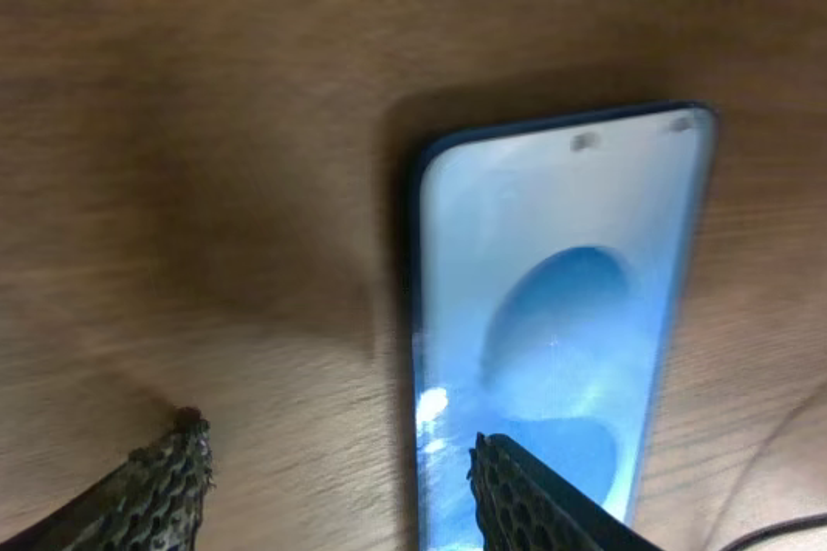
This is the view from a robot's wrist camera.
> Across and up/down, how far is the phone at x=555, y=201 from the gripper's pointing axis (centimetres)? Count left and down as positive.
(-4.5, -4.0)
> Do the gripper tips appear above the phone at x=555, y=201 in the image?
no
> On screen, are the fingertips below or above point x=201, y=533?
above
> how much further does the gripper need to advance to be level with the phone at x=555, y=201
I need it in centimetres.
3.2
